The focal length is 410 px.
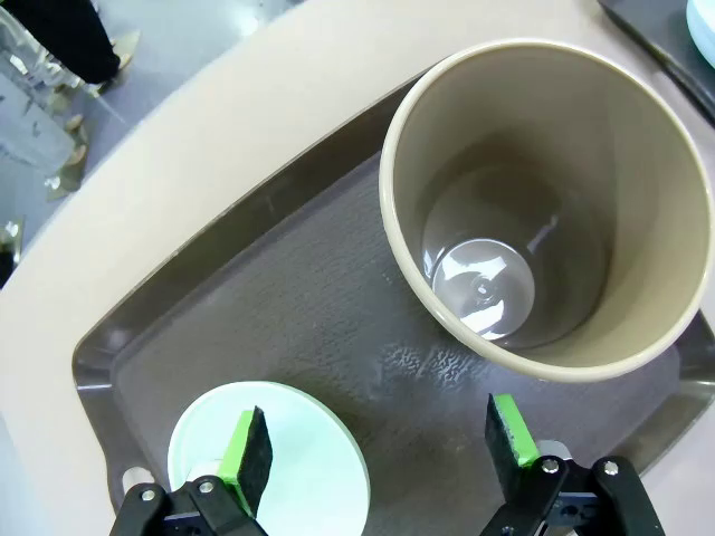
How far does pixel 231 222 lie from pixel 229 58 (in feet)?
0.504

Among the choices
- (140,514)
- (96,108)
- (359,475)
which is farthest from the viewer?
(96,108)

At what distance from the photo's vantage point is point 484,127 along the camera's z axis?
13.5 centimetres

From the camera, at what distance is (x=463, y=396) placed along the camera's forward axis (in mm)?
234

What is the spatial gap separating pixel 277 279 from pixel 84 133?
61.59 inches

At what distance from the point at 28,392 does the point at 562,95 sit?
407 mm

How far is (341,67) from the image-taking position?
0.932ft

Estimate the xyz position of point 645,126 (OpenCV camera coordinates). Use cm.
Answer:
(9.8, -5.0, 10.4)

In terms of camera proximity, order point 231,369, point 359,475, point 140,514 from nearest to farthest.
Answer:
point 140,514
point 359,475
point 231,369

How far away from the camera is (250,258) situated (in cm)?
25.8

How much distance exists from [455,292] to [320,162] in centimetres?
12.1

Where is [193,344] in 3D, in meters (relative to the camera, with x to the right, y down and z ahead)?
(-0.103, 0.045, 0.250)

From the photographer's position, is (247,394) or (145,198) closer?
(247,394)

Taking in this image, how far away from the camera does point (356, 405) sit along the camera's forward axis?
23.6 cm

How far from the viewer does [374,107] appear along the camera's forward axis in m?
0.256

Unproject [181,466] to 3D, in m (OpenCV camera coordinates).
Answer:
(-0.099, 0.110, 0.204)

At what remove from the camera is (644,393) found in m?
0.217

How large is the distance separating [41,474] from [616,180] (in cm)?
42.9

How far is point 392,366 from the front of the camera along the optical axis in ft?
0.782

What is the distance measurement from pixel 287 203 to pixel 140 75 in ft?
5.133

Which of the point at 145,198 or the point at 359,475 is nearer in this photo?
the point at 359,475

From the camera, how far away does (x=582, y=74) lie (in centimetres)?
11.0
